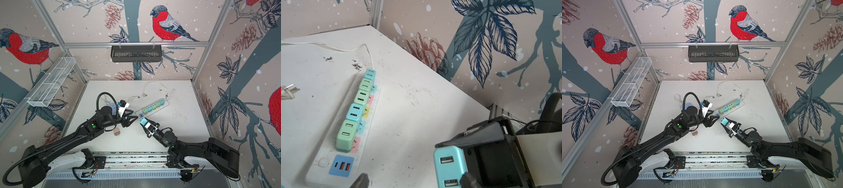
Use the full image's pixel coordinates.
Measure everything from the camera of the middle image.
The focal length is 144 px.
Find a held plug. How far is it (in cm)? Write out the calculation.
Location: (448, 172)
Edges: (436, 175), (467, 171)
Size in the image = sqrt((467 - 436)^2 + (175 - 171)^2) = 31 px
Actual size ≈ 2.8 cm
Depth = focal length * actual size / size in the image = 144 * 2.8 / 31 = 13.0 cm
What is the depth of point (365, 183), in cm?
9.1
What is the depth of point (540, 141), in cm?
14.7
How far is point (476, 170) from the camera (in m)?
0.192
